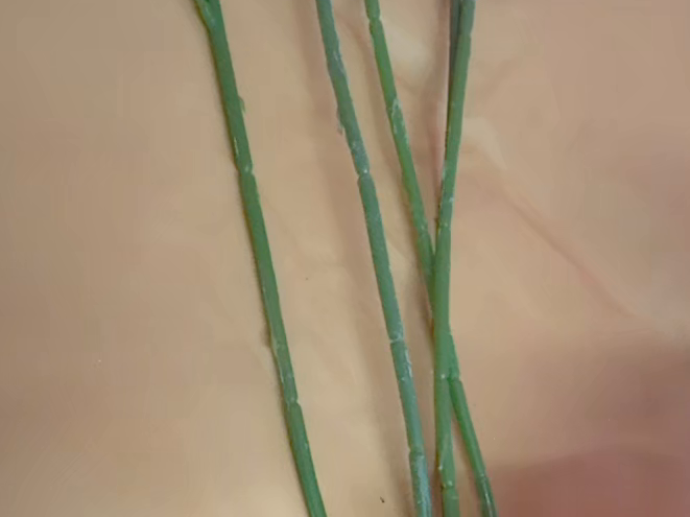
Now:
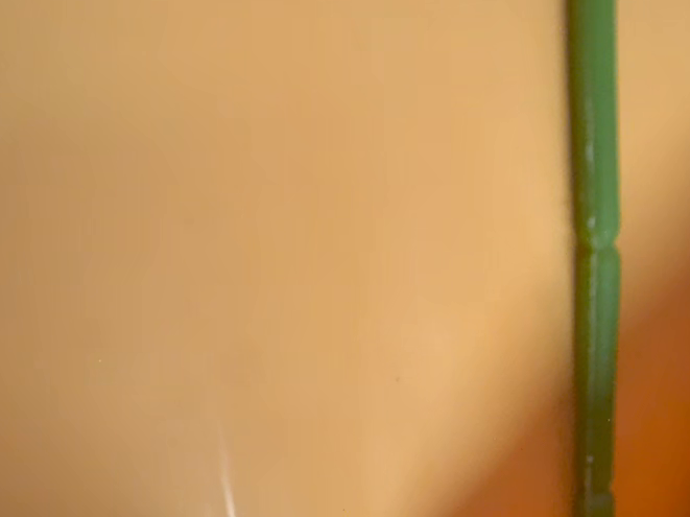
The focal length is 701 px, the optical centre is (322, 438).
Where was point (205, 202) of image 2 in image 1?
out of view
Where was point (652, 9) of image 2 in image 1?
[330, 459]
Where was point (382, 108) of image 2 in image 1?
out of view
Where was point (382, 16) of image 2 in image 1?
[219, 495]
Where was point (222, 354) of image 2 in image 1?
out of view
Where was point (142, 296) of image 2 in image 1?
out of view
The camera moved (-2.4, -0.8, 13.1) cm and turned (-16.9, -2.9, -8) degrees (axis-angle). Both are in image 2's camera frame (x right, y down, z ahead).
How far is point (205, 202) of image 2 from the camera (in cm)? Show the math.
Same point in image 1: out of view, so can't triangulate
Depth ≈ 6.9 cm
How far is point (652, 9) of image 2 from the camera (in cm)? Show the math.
Same point in image 1: (330, 459)
Lens distortion: small, but non-square pixels can throw off triangulation
Depth ≈ 8.7 cm
